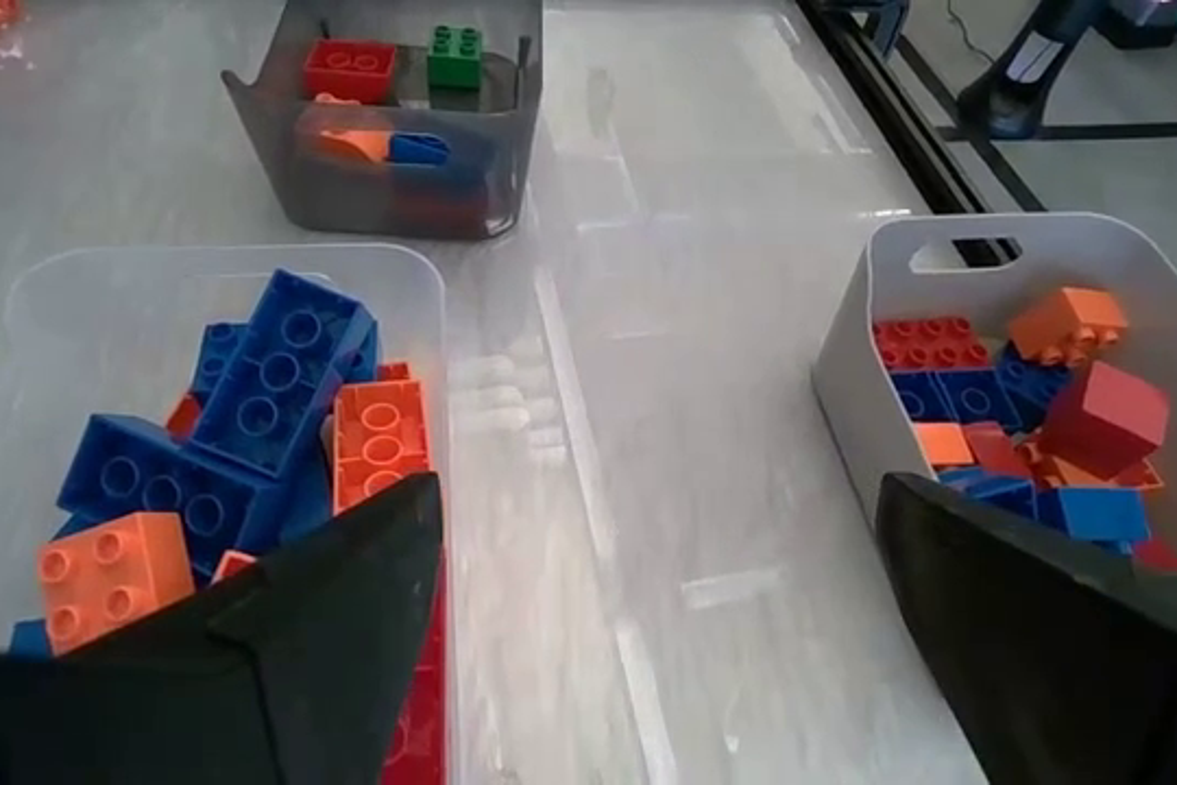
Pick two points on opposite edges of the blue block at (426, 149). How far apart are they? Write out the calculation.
Physical size ≈ 2.9 cm
Endpoints: (389, 149), (450, 149)
Size in the image = 450 - 389 = 61 px
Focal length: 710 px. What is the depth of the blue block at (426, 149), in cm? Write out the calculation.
Depth = focal length · physical size / size in the image = 710 · 2.9 / 61 = 33.8 cm
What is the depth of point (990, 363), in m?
0.34
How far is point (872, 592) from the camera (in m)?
0.29
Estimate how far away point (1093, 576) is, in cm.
7.0
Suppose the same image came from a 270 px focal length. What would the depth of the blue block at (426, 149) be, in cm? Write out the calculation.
Depth = focal length · physical size / size in the image = 270 · 2.9 / 61 = 12.8 cm
